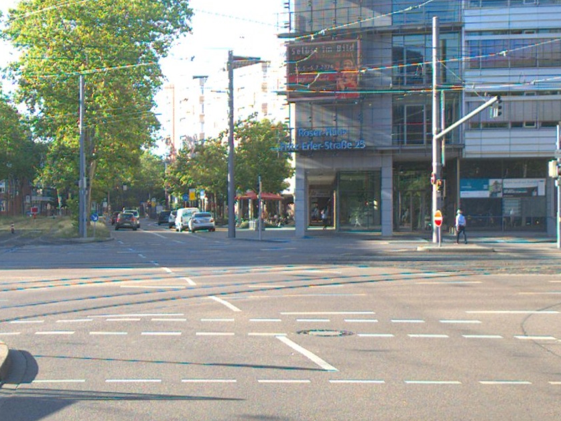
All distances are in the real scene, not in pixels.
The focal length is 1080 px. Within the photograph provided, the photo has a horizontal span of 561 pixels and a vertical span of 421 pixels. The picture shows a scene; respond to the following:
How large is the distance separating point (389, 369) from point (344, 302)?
7.65 m

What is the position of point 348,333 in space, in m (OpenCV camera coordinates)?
(0.88, 1.54, 14.30)

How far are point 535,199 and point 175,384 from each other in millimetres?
55835

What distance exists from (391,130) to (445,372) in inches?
2102

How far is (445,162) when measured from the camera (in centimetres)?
6836

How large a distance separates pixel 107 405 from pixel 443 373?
367 cm

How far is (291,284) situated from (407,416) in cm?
1512

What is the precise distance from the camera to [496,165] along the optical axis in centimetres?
6362

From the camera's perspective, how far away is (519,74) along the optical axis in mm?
61330

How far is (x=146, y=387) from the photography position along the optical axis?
9.66 m

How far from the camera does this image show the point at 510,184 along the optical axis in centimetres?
6354

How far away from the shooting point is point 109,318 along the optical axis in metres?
15.9

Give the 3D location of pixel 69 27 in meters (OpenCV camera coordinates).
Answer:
(-13.07, -10.79, 66.27)

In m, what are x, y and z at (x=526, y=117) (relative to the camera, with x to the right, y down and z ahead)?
(13.57, -4.90, 61.32)

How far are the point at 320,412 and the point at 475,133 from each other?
2140 inches

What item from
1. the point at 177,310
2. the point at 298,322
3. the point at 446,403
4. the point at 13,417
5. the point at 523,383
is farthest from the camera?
the point at 177,310

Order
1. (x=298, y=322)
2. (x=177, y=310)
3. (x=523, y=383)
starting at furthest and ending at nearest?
(x=177, y=310) > (x=298, y=322) > (x=523, y=383)

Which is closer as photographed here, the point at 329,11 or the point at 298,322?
the point at 298,322

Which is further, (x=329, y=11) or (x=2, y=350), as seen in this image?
(x=329, y=11)

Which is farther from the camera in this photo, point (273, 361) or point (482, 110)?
point (482, 110)

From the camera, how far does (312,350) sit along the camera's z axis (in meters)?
12.5

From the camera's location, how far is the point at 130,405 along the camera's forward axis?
8671mm

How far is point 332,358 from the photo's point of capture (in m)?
11.9
